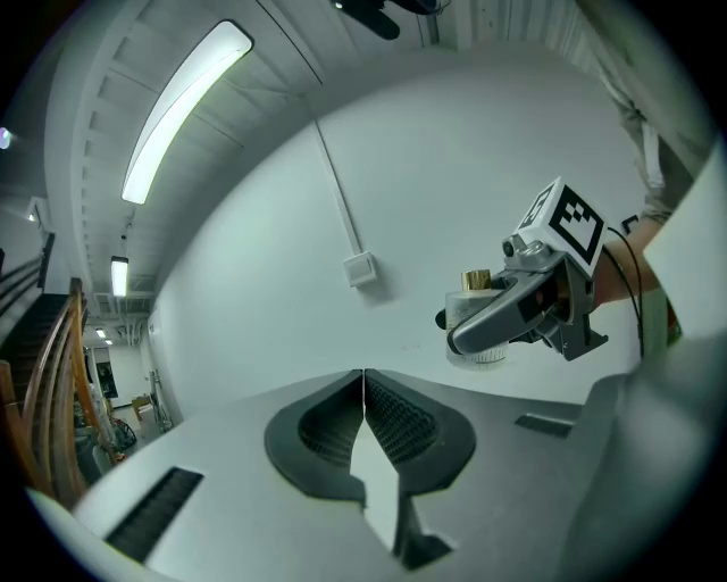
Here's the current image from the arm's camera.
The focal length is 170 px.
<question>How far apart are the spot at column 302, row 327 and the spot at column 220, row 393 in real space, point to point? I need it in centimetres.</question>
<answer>roughly 98 centimetres</answer>
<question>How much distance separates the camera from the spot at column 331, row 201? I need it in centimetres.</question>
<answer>roughly 60 centimetres</answer>
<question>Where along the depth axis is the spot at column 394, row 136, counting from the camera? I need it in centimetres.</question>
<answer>roughly 53 centimetres</answer>
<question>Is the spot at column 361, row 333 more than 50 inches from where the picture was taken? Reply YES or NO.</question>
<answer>NO</answer>
